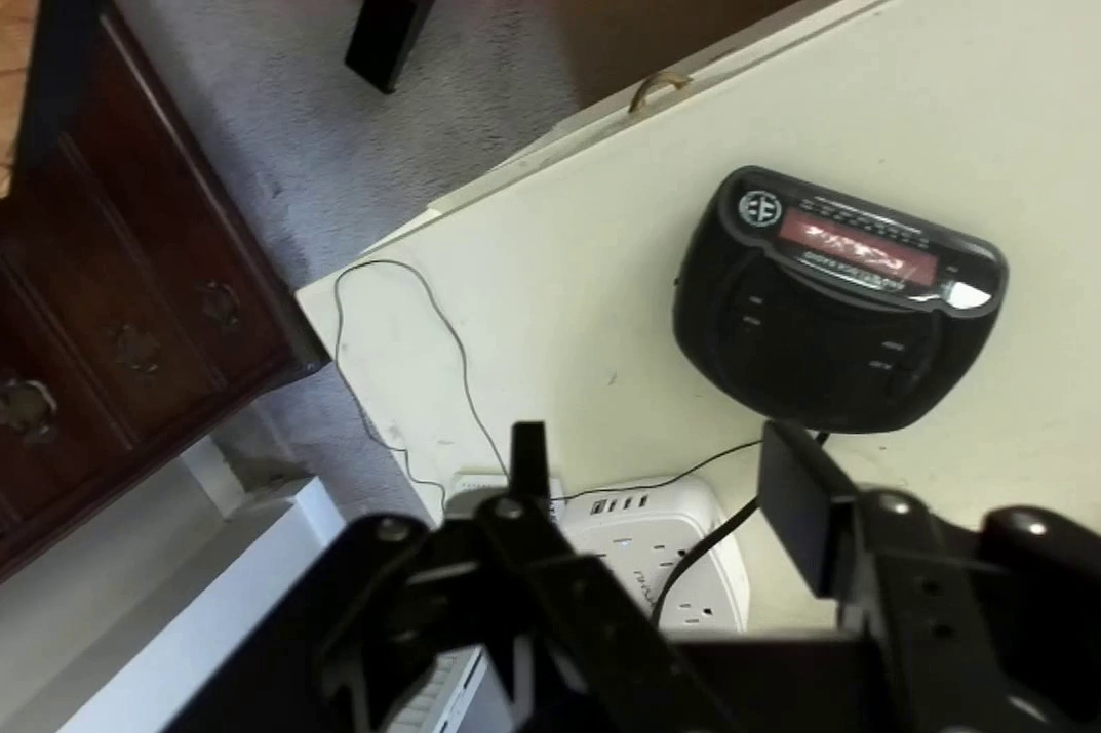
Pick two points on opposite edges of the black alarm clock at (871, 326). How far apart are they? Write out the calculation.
True span ≈ 13.4 cm
Edges: (684, 264), (973, 361)
Span in pixels = sqrt((973 - 684)^2 + (361 - 264)^2) = 305 px
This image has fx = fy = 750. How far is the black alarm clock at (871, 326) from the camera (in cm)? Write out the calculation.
Distance = focal length * true span / span in pixels = 750 * 13.4 / 305 = 33.0 cm
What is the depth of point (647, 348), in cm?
43.0
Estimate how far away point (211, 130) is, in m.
1.224
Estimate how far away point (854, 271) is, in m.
0.334
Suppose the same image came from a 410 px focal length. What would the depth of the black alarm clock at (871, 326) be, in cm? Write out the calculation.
Distance = focal length * true span / span in pixels = 410 * 13.4 / 305 = 18.0 cm
